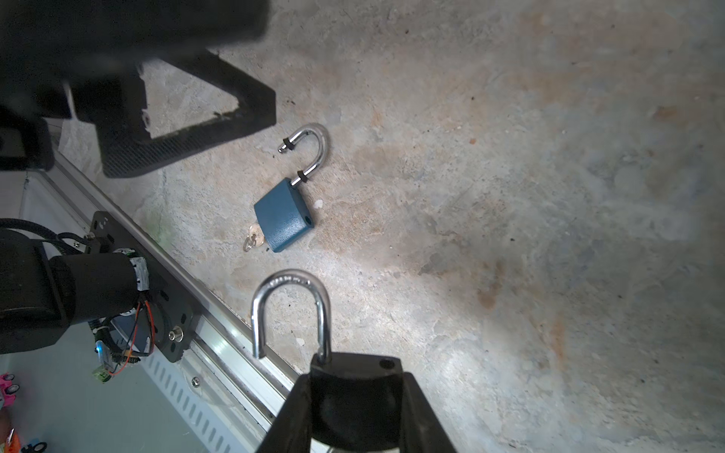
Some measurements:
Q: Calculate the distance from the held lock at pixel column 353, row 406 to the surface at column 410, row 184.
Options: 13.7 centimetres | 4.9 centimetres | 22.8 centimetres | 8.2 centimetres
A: 13.7 centimetres
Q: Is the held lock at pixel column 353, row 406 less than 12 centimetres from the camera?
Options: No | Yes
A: Yes
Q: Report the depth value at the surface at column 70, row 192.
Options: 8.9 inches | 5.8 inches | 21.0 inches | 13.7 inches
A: 13.7 inches
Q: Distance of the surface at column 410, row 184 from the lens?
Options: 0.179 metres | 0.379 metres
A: 0.179 metres
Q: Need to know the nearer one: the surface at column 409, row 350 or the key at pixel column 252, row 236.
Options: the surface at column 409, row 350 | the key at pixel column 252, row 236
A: the surface at column 409, row 350
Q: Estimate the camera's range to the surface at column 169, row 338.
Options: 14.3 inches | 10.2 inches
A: 10.2 inches
